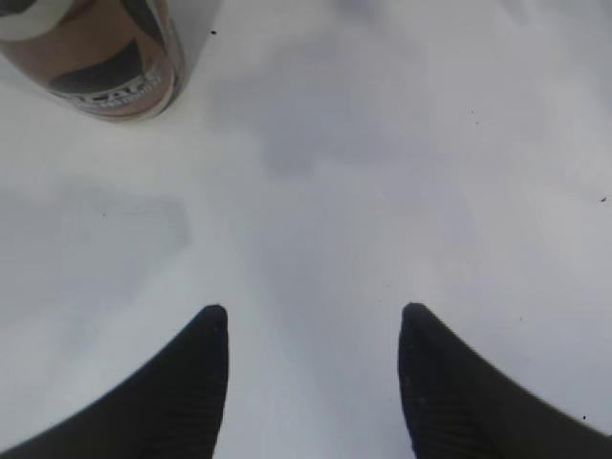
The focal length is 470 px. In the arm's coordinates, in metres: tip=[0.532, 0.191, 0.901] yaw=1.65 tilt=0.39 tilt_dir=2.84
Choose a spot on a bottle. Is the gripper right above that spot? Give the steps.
Bottle: pixel (107, 56)
Going straight down, the gripper lands at: (276, 274)
Offset right in the image ≈ -0.060 m
Offset up in the image ≈ 0.080 m
Image right, in the arm's axes = (cos(yaw), sin(yaw)) = (cos(1.65), sin(1.65)) = (-0.079, 0.997)
Image up, in the arm's axes = (-sin(yaw), cos(yaw)) = (-0.997, -0.079)
Move = offset right × image right + offset up × image up = -0.060 × (-0.079, 0.997) + 0.080 × (-0.997, -0.079) = (-0.075, -0.066) m
Target = tip + move = (0.532, 0.191) + (-0.075, -0.066) = (0.457, 0.125) m
Distance to move = √((-0.075)² + (-0.066)²) = 0.100 m
Lined up (within 0.02 m)? 0.100 ≥ 0.02, so no
